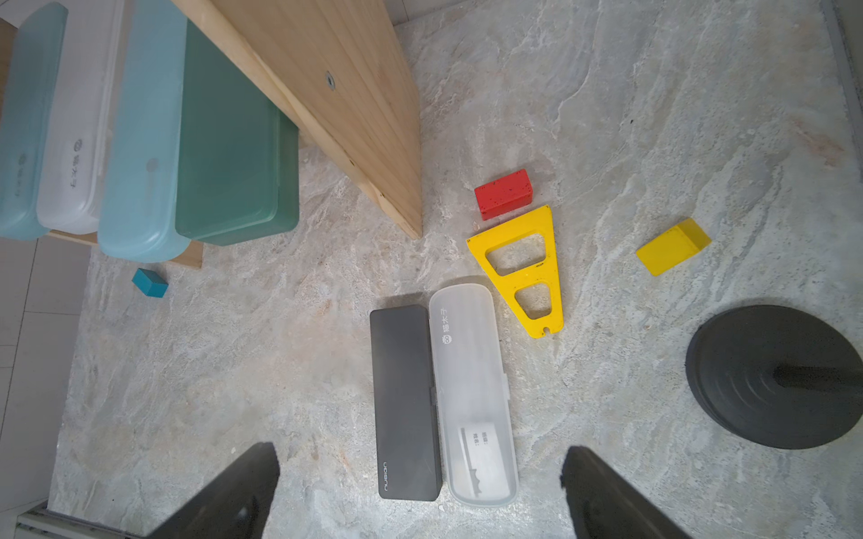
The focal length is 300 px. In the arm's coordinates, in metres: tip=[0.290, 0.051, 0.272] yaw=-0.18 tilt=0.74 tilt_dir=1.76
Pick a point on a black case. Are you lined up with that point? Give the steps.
Black case: pixel (407, 402)
Going straight down, the gripper lands at: (492, 386)
Offset right in the image ~ -0.094 m
Offset up in the image ~ -0.018 m
Image right, in the arm's axes = (cos(yaw), sin(yaw)) = (cos(-0.18), sin(-0.18)) = (0.984, -0.179)
Image up, in the arm's axes = (-sin(yaw), cos(yaw)) = (0.179, 0.984)
Move = offset right * image right + offset up * image up = -0.094 * (0.984, -0.179) + (-0.018) * (0.179, 0.984) = (-0.096, -0.001) m
New position = tip + move = (0.290, 0.051) + (-0.096, -0.001) = (0.194, 0.050) m
Length of the move = sqrt((-0.096)**2 + (-0.001)**2) = 0.096 m
Lined up (within 0.02 m)? 0.096 >= 0.02, so no
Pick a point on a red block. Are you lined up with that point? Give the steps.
Red block: pixel (504, 193)
Going straight down, the gripper lands at: (492, 386)
Offset right in the image ~ 0.023 m
Offset up in the image ~ 0.196 m
Image right, in the arm's axes = (cos(yaw), sin(yaw)) = (cos(-0.18), sin(-0.18)) = (0.984, -0.179)
Image up, in the arm's axes = (-sin(yaw), cos(yaw)) = (0.179, 0.984)
Move = offset right * image right + offset up * image up = 0.023 * (0.984, -0.179) + 0.196 * (0.179, 0.984) = (0.058, 0.189) m
New position = tip + move = (0.290, 0.051) + (0.058, 0.189) = (0.348, 0.240) m
Length of the move = sqrt(0.058**2 + 0.189**2) = 0.198 m
Lined up (within 0.02 m)? 0.198 >= 0.02, so no
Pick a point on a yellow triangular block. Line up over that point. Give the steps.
Yellow triangular block: pixel (537, 223)
Going straight down, the gripper lands at: (492, 386)
Offset right in the image ~ 0.056 m
Offset up in the image ~ 0.165 m
Image right, in the arm's axes = (cos(yaw), sin(yaw)) = (cos(-0.18), sin(-0.18)) = (0.984, -0.179)
Image up, in the arm's axes = (-sin(yaw), cos(yaw)) = (0.179, 0.984)
Move = offset right * image right + offset up * image up = 0.056 * (0.984, -0.179) + 0.165 * (0.179, 0.984) = (0.085, 0.152) m
New position = tip + move = (0.290, 0.051) + (0.085, 0.152) = (0.375, 0.203) m
Length of the move = sqrt(0.085**2 + 0.152**2) = 0.174 m
Lined up already (within 0.02 m)? 0.174 >= 0.02, so no
